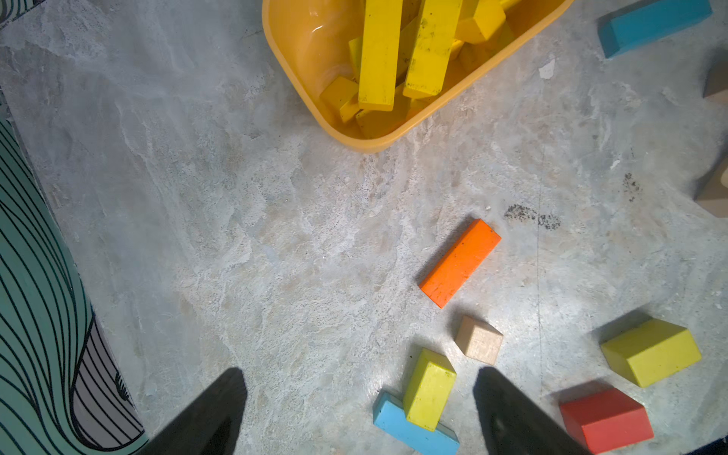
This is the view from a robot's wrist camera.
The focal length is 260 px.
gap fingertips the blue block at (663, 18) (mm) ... 397
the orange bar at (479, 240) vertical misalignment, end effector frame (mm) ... down 33
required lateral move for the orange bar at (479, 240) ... right
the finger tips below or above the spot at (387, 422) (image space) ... above
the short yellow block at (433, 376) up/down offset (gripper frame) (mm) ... down 134
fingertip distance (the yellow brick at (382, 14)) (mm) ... 240
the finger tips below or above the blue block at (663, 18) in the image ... below
